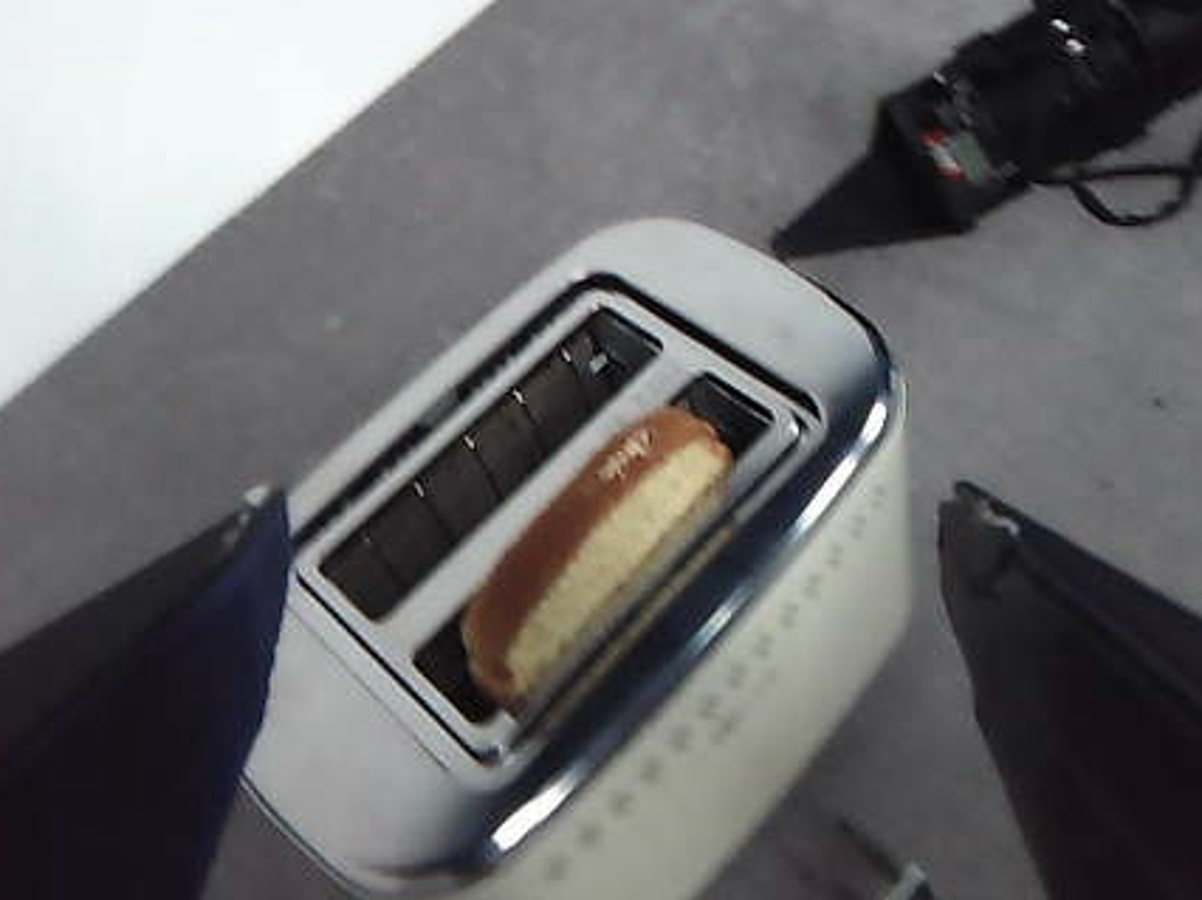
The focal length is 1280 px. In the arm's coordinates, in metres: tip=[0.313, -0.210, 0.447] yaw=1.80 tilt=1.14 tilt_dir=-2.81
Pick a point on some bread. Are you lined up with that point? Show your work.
Bread: pixel (596, 554)
Going straight down, the gripper lands: below the image
Error right in the image ≈ -0.054 m
Error up in the image ≈ 0.131 m
Image right, in the arm's axes = (cos(yaw), sin(yaw)) = (cos(1.80), sin(1.80)) = (-0.227, 0.974)
Image up, in the arm's axes = (-sin(yaw), cos(yaw)) = (-0.974, -0.227)
Move = error right · image right + error up · image up = -0.054 · (-0.227, 0.974) + 0.131 · (-0.974, -0.227) = (-0.115, -0.082) m
Target = tip + move = (0.313, -0.210) + (-0.115, -0.082) = (0.198, -0.292) m
Length of the move = √((-0.115)² + (-0.082)²) = 0.141 m
Lined up (within 0.02 m)? 0.141 ≥ 0.02, so no
